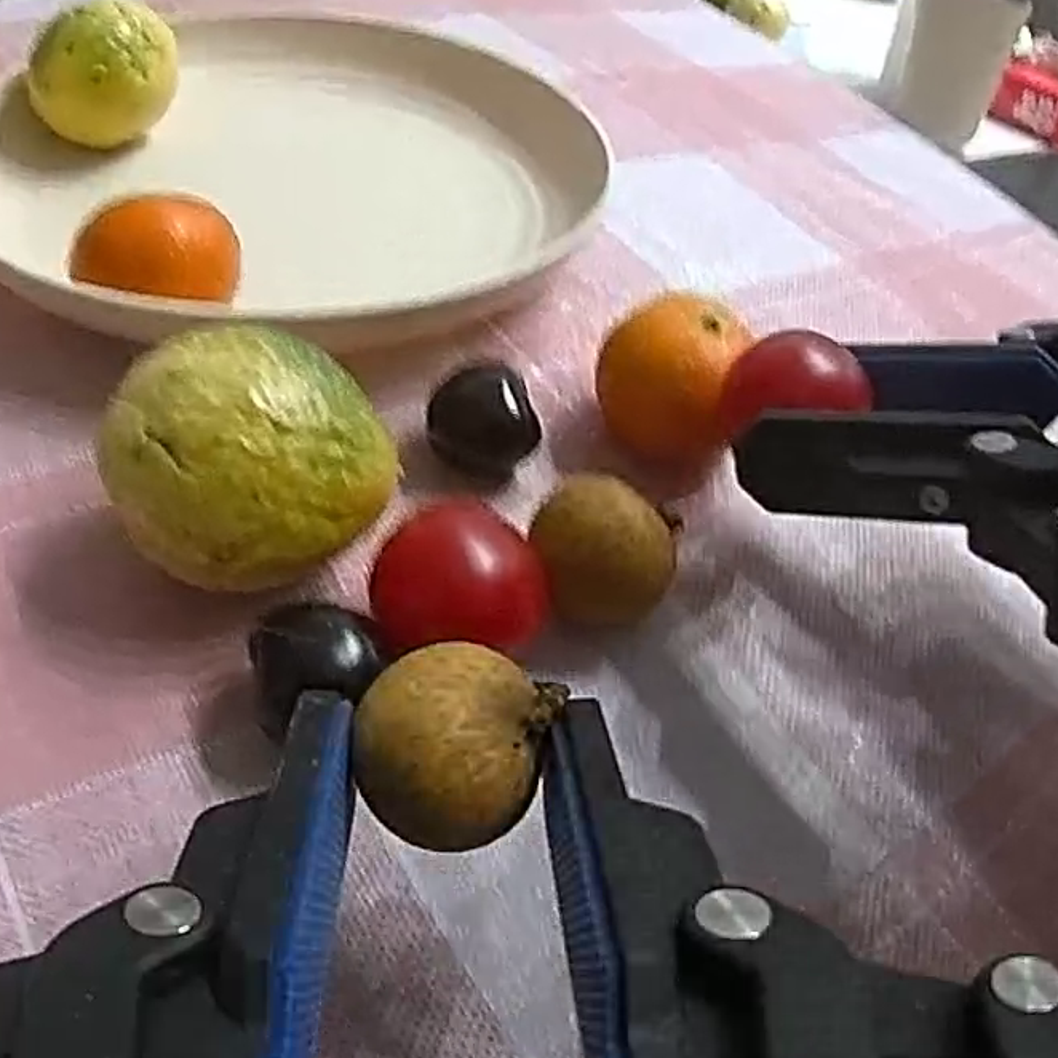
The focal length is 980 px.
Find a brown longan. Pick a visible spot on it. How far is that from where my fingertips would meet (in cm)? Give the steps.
Where the fingertips would meet: pixel (446, 722), depth ≈ 13.1 cm
Brown longan: pixel (456, 764), depth ≈ 11.3 cm
Ahead = object depth - fingertip depth = 11.3 - 13.1 = -1.8 cm
Right of the fingertips ≈ 0.1 cm
Down from the fingertips ≈ 0.1 cm
Straight-line distance = √(ahead² + right² + down²) = √((-1.8)² + 0.1² + 0.1²) = 1.8 cm
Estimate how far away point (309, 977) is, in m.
0.08
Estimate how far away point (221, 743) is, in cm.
16.3
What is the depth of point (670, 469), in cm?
22.4
